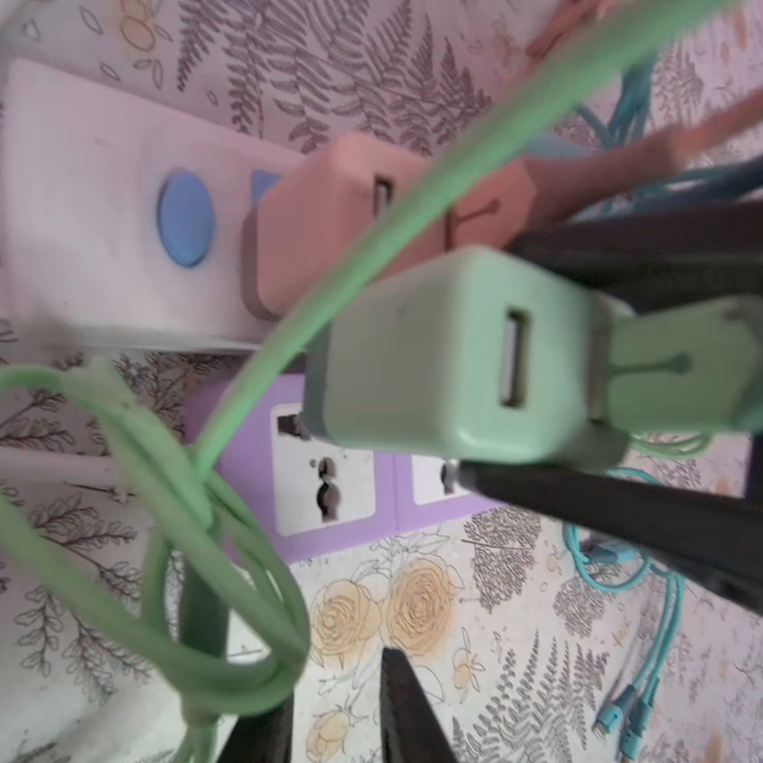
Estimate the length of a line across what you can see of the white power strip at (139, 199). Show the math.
Physical span ≈ 5.4 cm
Edge pixels: (107, 345), (161, 106)
Span in the image = sqrt((161 - 107)^2 + (345 - 106)^2) = 245 px
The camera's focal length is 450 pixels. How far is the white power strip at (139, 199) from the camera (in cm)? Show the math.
Distance = focal length * physical span / span in the image = 450 * 5.4 / 245 = 9.9 cm
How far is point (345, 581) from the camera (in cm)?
16.9
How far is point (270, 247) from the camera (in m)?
0.097
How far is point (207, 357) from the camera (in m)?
0.139
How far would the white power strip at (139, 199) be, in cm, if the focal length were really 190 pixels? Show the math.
Distance = focal length * physical span / span in the image = 190 * 5.4 / 245 = 4.2 cm
